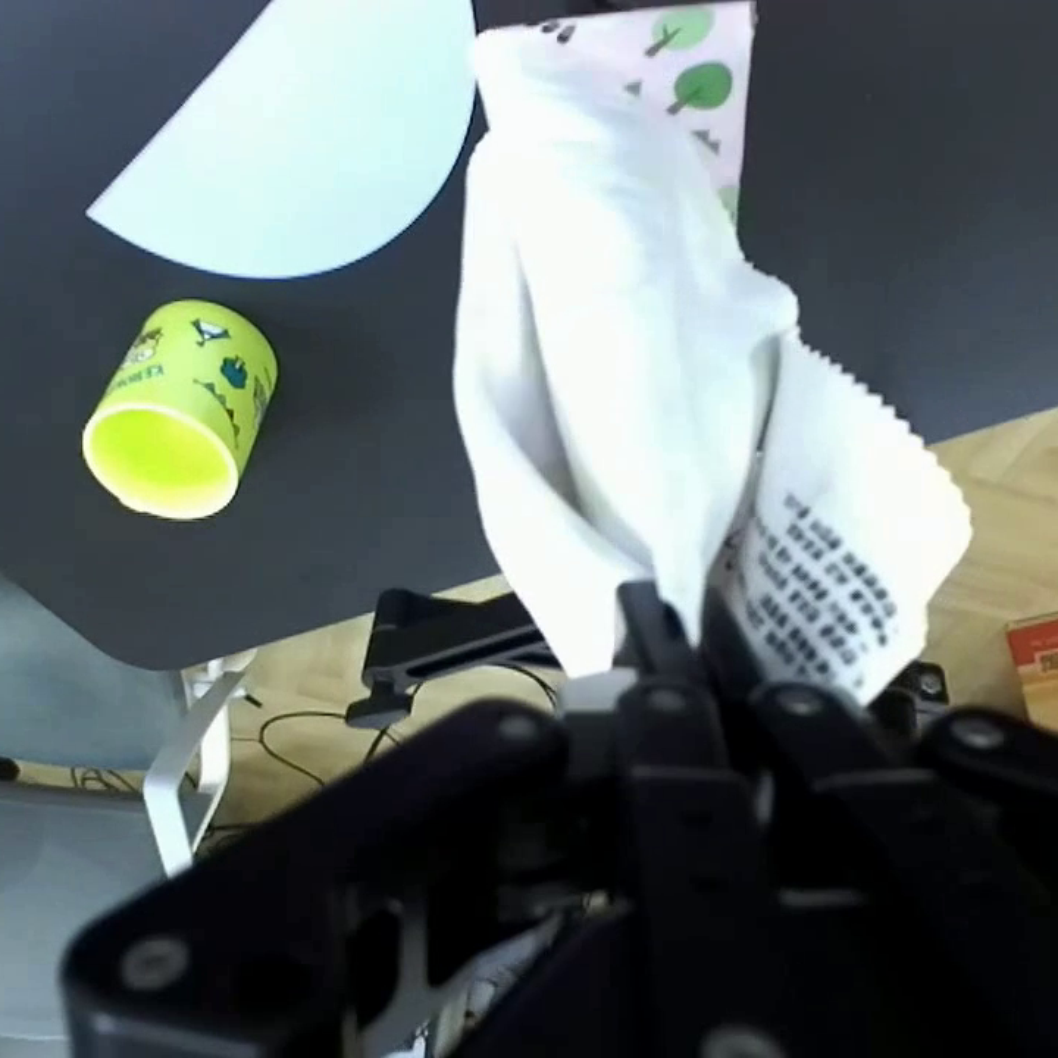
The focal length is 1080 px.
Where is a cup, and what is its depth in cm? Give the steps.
Position in the image: (184, 460)
Endpoints: (140, 510), (219, 306)
Apparent span = sqrt((219 - 140)^2 + (510 - 306)^2) = 219 px
Physical span: about 12.8 cm
Depth = focal length * physical span / apparent span = 1080 * 12.8 / 219 = 63.1 cm
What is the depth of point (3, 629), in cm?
150.1
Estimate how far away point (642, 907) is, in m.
0.086
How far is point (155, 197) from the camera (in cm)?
58.7
